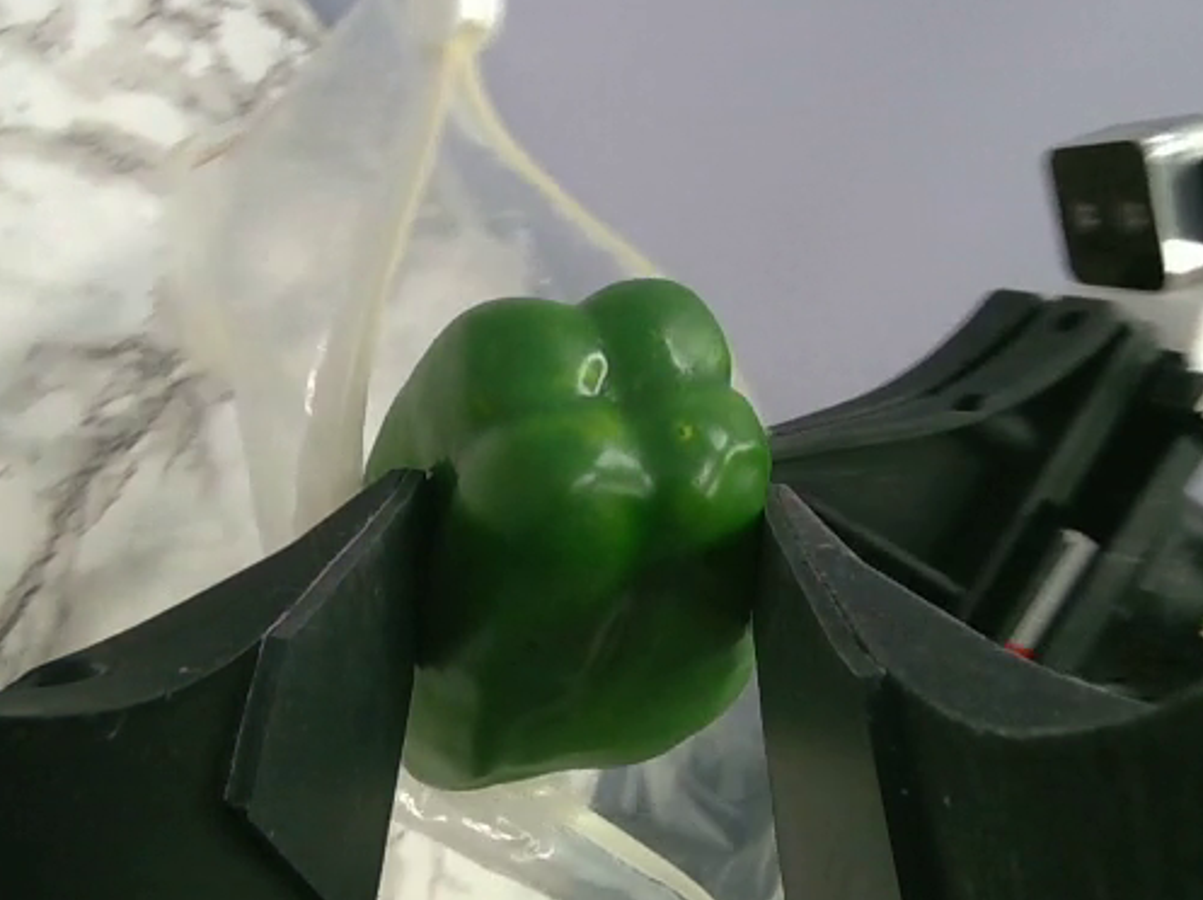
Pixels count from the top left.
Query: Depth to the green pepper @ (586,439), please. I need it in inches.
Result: 4.9 inches
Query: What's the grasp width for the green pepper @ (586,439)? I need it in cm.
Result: 4.7 centimeters
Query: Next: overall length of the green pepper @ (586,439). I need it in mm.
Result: 74 millimeters
